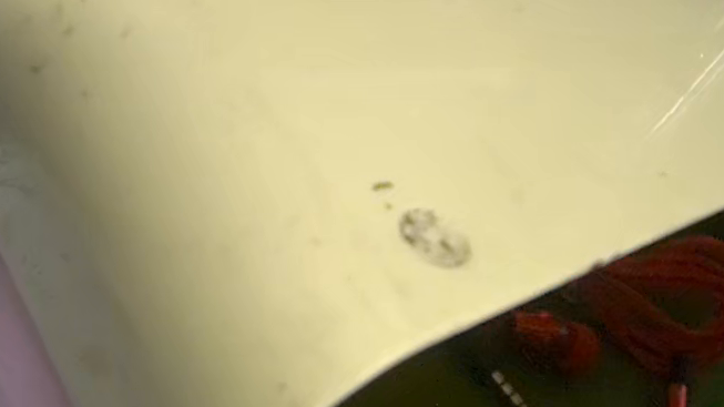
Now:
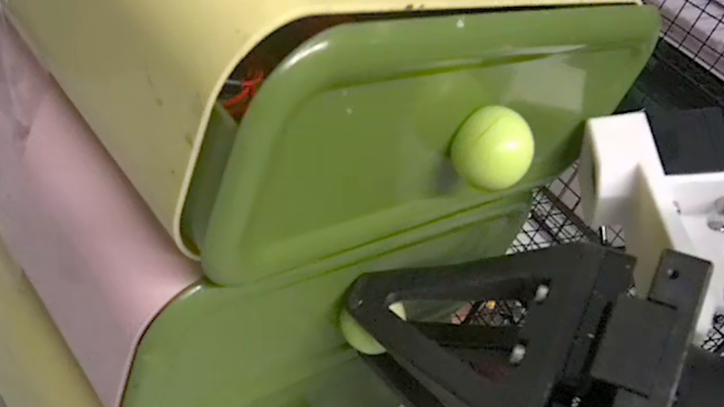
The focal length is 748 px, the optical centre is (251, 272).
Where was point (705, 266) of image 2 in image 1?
moved
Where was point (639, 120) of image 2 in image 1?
moved
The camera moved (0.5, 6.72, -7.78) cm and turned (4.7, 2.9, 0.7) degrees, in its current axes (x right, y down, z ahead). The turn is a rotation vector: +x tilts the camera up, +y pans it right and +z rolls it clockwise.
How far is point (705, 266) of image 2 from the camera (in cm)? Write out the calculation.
In image 1: it moved, so can't triangulate
Depth by eye ≈ 20.6 cm
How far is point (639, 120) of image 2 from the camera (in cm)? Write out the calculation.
In image 1: it moved, so can't triangulate
Depth by eye ≈ 26.6 cm
